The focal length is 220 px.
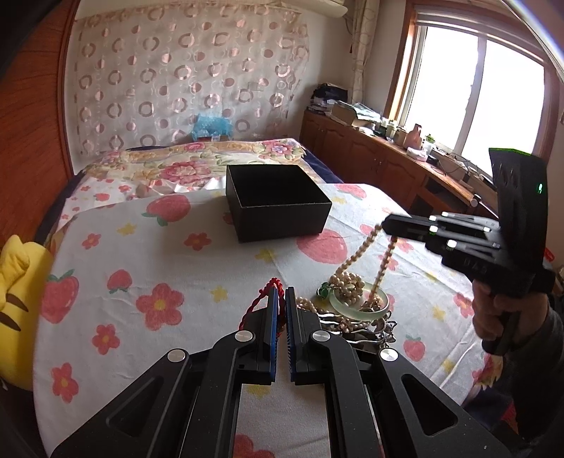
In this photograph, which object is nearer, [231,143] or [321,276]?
[321,276]

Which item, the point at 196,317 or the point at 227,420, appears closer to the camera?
the point at 227,420

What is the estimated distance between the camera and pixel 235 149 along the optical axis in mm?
1273

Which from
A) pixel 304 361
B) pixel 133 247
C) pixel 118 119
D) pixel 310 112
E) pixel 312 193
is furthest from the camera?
pixel 310 112

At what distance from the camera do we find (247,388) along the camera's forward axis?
0.501ft

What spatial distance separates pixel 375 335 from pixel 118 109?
2241mm

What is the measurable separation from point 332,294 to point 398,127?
1.91m

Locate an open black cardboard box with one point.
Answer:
[278, 202]

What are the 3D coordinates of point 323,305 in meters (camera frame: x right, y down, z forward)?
(0.047, 0.073, 0.232)

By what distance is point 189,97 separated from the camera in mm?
1521

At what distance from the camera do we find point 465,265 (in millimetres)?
105

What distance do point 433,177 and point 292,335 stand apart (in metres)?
1.41

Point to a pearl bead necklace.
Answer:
(348,287)

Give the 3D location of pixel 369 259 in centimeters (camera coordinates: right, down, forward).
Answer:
(13.1, 2.9, 30.5)

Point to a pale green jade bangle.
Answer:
(359, 306)

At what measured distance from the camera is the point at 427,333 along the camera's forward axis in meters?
0.22

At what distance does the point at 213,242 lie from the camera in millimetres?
277

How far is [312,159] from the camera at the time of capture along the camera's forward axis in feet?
4.42

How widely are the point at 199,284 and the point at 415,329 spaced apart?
26.8 centimetres

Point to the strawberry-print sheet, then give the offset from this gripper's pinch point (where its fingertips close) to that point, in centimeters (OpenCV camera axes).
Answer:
(140, 267), offset (-17.1, -0.1, 9.2)

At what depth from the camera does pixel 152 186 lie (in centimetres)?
79.9
